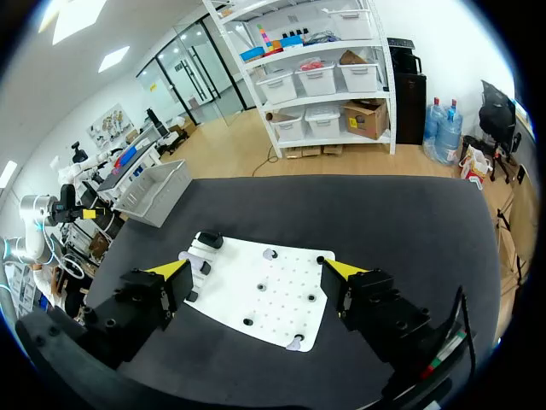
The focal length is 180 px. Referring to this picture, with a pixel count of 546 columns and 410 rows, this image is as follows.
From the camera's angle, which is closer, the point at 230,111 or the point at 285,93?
the point at 285,93

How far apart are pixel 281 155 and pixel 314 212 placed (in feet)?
5.18

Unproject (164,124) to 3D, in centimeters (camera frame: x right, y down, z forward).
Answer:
(-229.4, -175.0, 351.0)

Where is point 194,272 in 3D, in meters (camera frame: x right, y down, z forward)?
(-0.137, 0.146, 0.323)

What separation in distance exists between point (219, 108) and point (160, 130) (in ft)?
4.57

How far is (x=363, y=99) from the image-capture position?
117.8 centimetres

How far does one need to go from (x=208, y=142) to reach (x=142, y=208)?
2.58 meters

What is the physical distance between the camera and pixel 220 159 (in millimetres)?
2325

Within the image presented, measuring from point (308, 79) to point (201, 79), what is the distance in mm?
2973

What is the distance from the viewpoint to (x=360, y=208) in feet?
0.96

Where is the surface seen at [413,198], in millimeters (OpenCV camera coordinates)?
(286, -1, 254)

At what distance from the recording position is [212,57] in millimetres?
2613

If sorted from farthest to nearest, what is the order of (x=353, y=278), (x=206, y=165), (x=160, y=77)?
(x=160, y=77) > (x=206, y=165) > (x=353, y=278)

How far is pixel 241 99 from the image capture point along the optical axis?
10.703 feet

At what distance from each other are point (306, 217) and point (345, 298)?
10.41 inches

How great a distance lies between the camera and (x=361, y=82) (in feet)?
3.15

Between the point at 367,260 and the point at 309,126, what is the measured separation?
1.66 meters

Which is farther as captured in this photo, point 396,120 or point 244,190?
point 396,120

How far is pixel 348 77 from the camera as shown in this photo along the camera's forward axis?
0.96 meters

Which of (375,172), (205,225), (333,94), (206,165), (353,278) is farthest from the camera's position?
(206,165)

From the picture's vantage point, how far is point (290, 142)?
1686 millimetres

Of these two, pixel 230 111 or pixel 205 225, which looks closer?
pixel 205 225

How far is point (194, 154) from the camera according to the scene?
2833 mm
